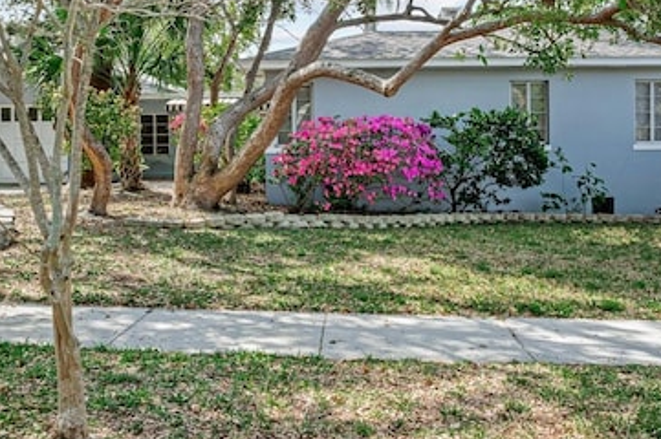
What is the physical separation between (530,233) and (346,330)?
719 centimetres

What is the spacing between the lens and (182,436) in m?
4.06

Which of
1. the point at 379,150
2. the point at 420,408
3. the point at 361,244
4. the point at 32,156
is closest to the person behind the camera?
the point at 32,156

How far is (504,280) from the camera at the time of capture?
8.62 m

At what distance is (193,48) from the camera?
1427 cm

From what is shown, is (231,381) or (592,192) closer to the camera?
(231,381)

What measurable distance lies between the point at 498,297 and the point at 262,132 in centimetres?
665

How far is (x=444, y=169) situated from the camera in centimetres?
1477

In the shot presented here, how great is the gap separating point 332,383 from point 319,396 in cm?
25

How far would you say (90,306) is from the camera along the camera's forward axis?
7.07 m

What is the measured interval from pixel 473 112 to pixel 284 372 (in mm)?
10283

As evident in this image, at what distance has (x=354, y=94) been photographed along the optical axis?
15034 millimetres

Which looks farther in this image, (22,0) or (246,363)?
(22,0)

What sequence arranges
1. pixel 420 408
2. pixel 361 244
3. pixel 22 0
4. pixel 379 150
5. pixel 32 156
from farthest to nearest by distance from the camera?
pixel 379 150 → pixel 361 244 → pixel 22 0 → pixel 420 408 → pixel 32 156

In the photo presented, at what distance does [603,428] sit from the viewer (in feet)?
14.0

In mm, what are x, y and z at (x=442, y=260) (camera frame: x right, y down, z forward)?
(1480, 539, 9828)

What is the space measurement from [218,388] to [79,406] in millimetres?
1069

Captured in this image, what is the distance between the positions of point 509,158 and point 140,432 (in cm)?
1149

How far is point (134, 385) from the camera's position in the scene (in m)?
4.83

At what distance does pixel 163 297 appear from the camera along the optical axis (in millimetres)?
7422

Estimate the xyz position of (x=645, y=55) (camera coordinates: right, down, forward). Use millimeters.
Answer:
(6500, -3386, 15097)

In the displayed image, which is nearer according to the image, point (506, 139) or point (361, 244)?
point (361, 244)

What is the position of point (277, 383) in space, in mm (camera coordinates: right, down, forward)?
(-347, 1069, 4901)
